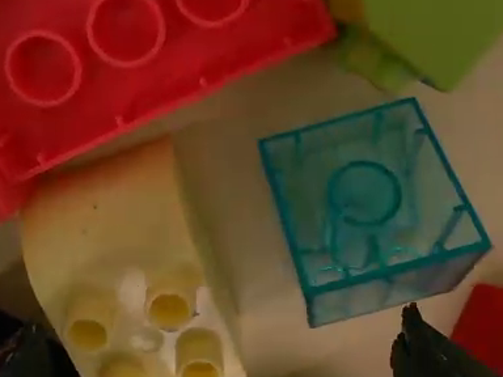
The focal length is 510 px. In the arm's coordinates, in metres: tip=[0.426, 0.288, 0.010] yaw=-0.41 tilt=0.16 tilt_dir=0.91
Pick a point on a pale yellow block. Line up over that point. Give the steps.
Pale yellow block: at (130, 266)
Going straight down, the gripper lands at: (213, 323)
Gap right in the picture ≈ -0.016 m
Gap up in the picture ≈ 0.014 m
Picture right, in the arm's axes = (cos(yaw), sin(yaw)) = (cos(-0.41), sin(-0.41)) = (0.917, -0.399)
Picture up, in the arm's axes = (-sin(yaw), cos(yaw)) = (0.399, 0.917)
Move = gap right * picture right + gap up * picture up = -0.016 * (0.917, -0.399) + 0.014 * (0.399, 0.917) = (-0.009, 0.019) m
Target = tip + move = (0.426, 0.288) + (-0.009, 0.019) = (0.417, 0.307) m
Length of the move = sqrt((-0.009)^2 + 0.019^2) = 0.021 m
Lined up already (within 0.02 m)? 0.021 >= 0.02, so no
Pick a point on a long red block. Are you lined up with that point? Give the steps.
Long red block: at (126, 24)
Going straight down, the gripper lands at: (213, 323)
Gap right in the picture ≈ -0.014 m
Gap up in the picture ≈ 0.058 m
Picture right, in the arm's axes = (cos(yaw), sin(yaw)) = (cos(-0.41), sin(-0.41)) = (0.917, -0.399)
Picture up, in the arm's axes = (-sin(yaw), cos(yaw)) = (0.399, 0.917)
Move = gap right * picture right + gap up * picture up = -0.014 * (0.917, -0.399) + 0.058 * (0.399, 0.917) = (0.010, 0.059) m
Target = tip + move = (0.426, 0.288) + (0.010, 0.059) = (0.436, 0.347) m
Length of the move = sqrt(0.010^2 + 0.059^2) = 0.060 m
Lined up (within 0.02 m)? 0.060 >= 0.02, so no
